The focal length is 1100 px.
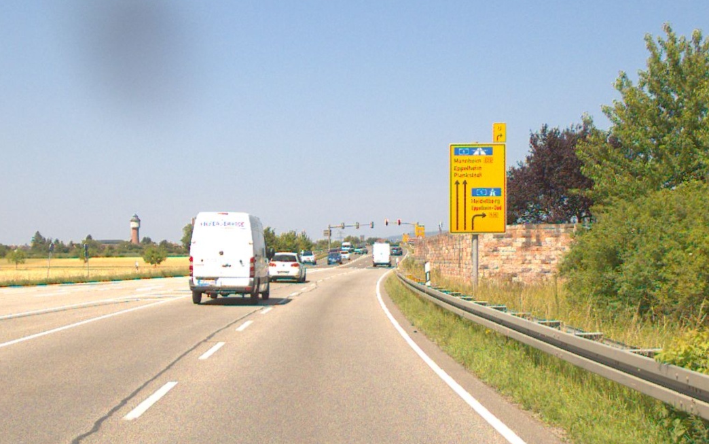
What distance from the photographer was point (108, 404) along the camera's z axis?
1097cm

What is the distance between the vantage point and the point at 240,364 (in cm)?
1521

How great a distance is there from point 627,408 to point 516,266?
31.4 meters

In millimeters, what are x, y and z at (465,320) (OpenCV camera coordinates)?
(2112, 1791, 20859)

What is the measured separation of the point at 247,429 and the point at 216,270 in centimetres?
2153

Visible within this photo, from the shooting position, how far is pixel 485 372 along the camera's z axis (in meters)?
14.3

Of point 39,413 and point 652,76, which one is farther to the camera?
point 652,76

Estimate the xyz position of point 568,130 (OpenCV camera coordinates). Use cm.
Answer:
(952, -385, 4914)

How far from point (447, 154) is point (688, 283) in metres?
18.5

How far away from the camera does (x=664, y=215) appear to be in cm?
2311

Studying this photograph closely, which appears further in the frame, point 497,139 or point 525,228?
point 525,228

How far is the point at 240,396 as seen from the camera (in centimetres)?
1190

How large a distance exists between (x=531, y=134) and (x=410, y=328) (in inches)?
1054

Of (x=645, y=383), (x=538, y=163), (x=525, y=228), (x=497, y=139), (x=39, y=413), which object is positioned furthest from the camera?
(x=538, y=163)

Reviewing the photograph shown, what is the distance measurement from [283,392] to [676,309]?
1111 cm

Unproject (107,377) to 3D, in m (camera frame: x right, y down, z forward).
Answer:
(-3.09, 1.85, 13.61)

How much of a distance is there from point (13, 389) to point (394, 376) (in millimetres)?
4748

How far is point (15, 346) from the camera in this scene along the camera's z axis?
57.8 ft

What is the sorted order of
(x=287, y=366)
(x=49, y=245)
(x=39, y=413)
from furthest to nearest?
(x=49, y=245)
(x=287, y=366)
(x=39, y=413)

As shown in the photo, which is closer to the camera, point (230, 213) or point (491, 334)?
point (491, 334)

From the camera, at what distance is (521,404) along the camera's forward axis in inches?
456

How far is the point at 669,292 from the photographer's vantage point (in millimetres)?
20517

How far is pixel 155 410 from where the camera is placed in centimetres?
1078
